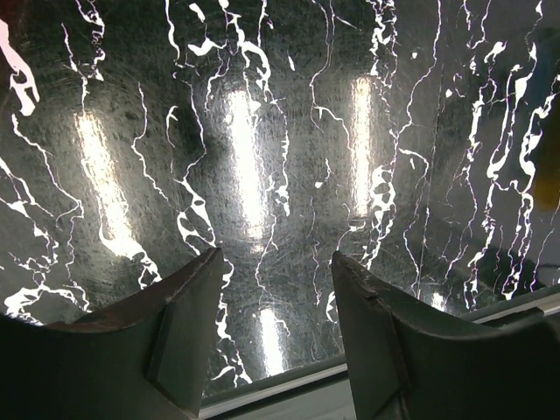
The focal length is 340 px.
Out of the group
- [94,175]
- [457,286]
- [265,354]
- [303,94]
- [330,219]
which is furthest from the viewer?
[457,286]

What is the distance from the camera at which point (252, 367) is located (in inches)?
13.16

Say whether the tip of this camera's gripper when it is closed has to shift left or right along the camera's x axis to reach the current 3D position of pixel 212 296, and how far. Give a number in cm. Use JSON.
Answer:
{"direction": "left", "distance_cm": 2.4}

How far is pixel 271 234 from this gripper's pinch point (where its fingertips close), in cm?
13.7

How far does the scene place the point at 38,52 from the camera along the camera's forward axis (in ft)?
0.64

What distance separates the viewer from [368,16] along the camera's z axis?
24.5 centimetres

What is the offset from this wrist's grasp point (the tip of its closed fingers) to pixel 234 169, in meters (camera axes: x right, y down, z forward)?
(-0.033, -0.052, 0.107)

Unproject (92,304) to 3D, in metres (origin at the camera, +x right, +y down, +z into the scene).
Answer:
(-0.146, 0.071, 0.261)

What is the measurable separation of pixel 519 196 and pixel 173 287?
1.280 ft

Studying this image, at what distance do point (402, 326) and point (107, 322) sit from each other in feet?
0.19

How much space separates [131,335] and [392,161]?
27.3 cm

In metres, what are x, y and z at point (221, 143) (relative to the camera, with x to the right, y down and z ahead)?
(-0.043, -0.051, 0.246)

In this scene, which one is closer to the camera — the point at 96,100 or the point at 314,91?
the point at 96,100

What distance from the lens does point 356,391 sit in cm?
10.4

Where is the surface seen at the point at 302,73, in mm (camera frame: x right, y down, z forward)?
(15, -101, 245)

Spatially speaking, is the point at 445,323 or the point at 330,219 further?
the point at 330,219

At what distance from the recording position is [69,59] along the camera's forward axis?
0.20 metres

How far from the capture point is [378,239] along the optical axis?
323mm

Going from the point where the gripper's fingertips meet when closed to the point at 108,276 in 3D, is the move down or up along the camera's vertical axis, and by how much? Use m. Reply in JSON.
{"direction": "down", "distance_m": 0.029}

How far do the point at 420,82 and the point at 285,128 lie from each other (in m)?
0.12

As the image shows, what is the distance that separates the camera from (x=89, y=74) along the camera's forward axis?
207 millimetres

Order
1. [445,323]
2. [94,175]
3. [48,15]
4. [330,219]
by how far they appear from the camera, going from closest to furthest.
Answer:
1. [445,323]
2. [48,15]
3. [94,175]
4. [330,219]

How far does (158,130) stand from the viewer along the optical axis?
23.1 cm

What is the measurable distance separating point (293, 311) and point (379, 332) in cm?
25.2

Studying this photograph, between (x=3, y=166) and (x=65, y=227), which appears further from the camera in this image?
(x=65, y=227)

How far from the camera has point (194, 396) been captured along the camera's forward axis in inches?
4.18

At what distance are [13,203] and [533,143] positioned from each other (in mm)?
448
